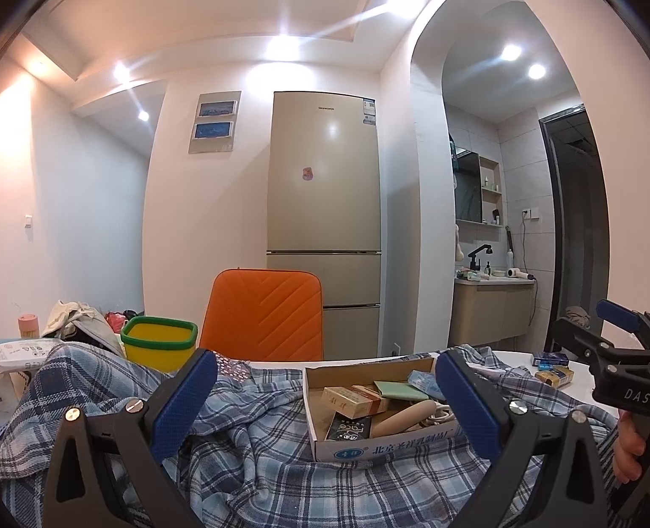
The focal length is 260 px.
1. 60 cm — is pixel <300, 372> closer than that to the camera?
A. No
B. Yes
B
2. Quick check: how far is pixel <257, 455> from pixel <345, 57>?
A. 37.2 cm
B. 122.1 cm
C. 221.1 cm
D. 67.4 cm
C
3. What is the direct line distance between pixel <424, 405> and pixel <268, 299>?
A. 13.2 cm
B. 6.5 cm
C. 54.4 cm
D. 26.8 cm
C
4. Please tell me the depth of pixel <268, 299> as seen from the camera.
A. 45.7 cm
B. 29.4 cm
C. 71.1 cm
C
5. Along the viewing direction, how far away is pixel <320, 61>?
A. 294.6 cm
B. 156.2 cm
B
